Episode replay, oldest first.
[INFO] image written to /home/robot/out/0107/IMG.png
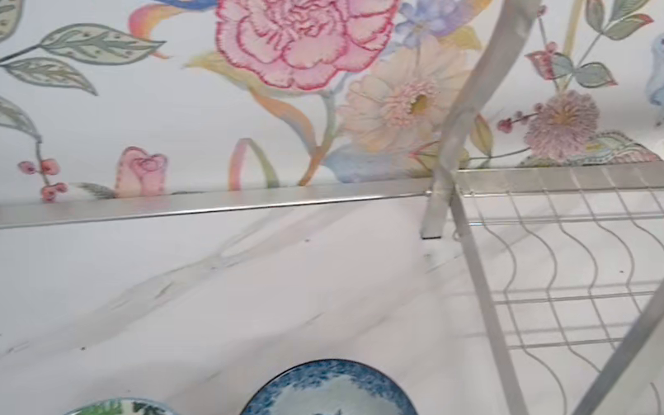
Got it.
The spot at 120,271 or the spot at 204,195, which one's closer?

The spot at 120,271

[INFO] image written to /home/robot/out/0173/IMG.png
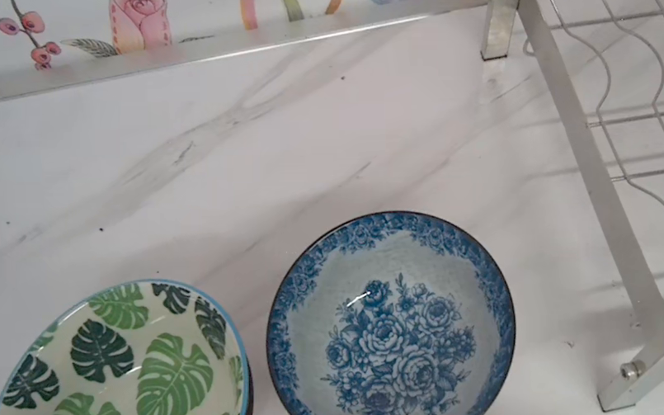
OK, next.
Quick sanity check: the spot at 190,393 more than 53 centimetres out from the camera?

No

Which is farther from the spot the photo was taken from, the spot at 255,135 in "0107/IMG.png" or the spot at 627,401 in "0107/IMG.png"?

The spot at 255,135 in "0107/IMG.png"

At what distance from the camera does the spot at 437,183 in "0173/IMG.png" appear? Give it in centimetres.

38 centimetres

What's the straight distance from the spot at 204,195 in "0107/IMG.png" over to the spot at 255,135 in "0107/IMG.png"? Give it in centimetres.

8 centimetres

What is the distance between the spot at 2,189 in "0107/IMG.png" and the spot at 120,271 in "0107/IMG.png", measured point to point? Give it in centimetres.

15 centimetres

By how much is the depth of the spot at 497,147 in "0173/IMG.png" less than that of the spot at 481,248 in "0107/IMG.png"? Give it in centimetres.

13 centimetres

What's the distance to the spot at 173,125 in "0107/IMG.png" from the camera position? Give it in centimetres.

54 centimetres

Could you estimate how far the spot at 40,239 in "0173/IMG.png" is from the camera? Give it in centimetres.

40 centimetres

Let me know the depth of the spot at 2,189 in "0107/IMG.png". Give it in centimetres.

56 centimetres

